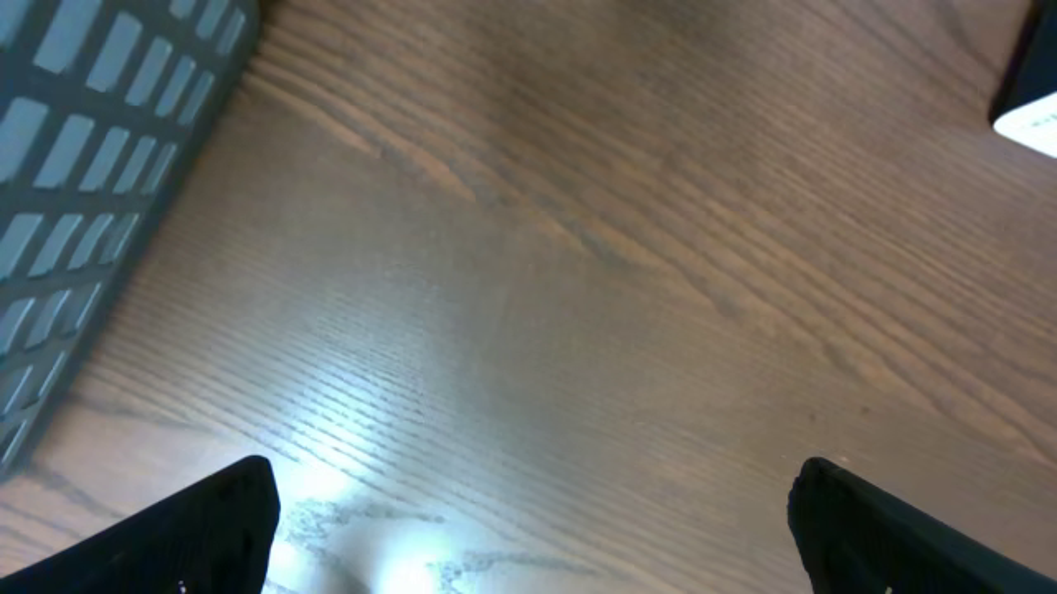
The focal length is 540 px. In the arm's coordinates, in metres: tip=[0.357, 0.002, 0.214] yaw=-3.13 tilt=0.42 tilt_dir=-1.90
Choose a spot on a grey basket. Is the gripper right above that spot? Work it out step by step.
Grey basket: pixel (119, 66)
Where the gripper would land: (473, 329)
Gap right in the image ≈ -0.126 m
Gap up in the image ≈ 0.104 m
Image right, in the arm's axes = (cos(yaw), sin(yaw)) = (cos(-3.13), sin(-3.13)) = (-1.000, -0.012)
Image up, in the arm's axes = (-sin(yaw), cos(yaw)) = (0.012, -1.000)
Move = gap right · image right + gap up · image up = -0.126 · (-1.000, -0.012) + 0.104 · (0.012, -1.000) = (0.127, -0.102) m
New position = tip + move = (0.357, 0.002) + (0.127, -0.102) = (0.484, -0.100) m
Length of the move = √(0.127² + (-0.102)²) = 0.163 m
Lined up (within 0.02 m)? 0.163 ≥ 0.02, so no
